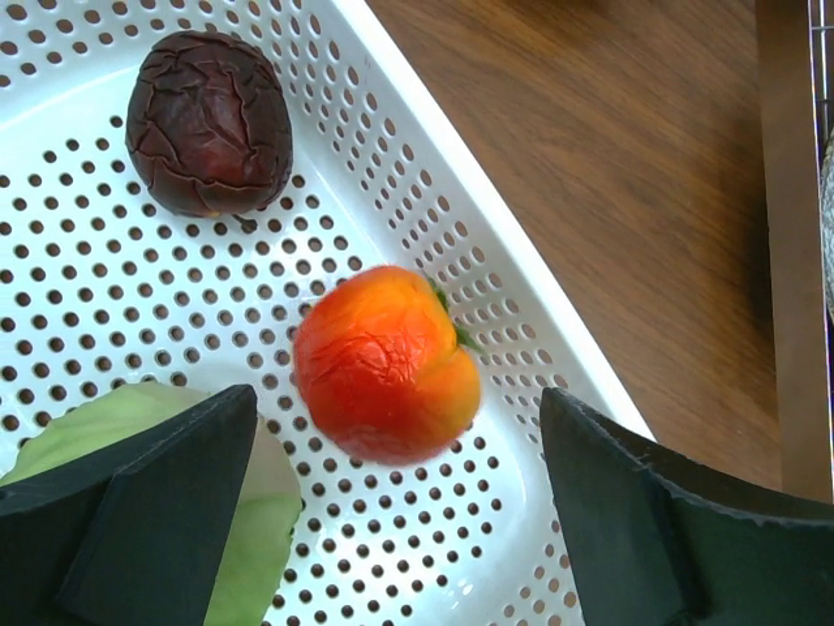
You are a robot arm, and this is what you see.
the wrinkled red-orange fruit @ (210,131) horizontal offset from tool tip: 6.7 cm left
TCP-closest the pale green cabbage @ (256,554) or the basket @ (123,290): the pale green cabbage
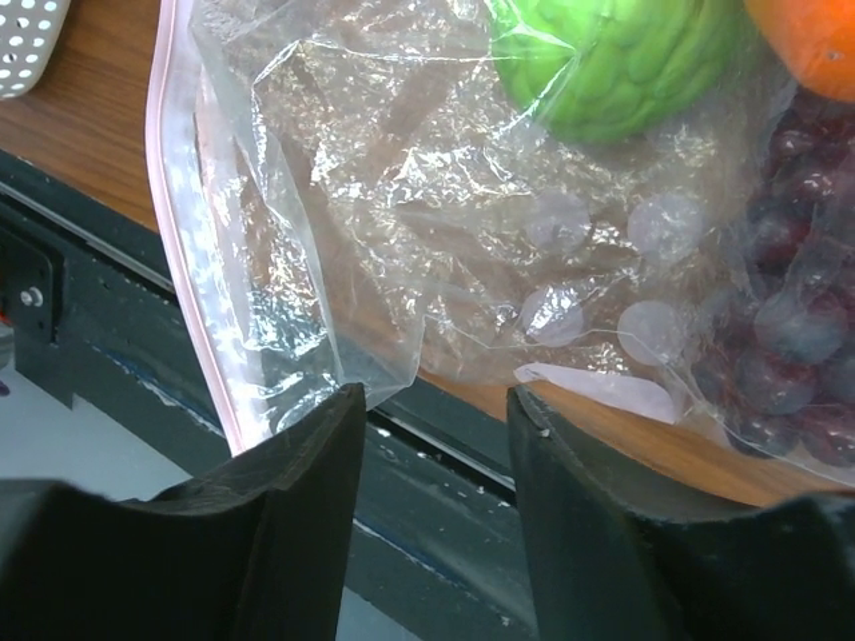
the orange fruit @ (811,32) horizontal offset from tool tip: 8.0 cm right
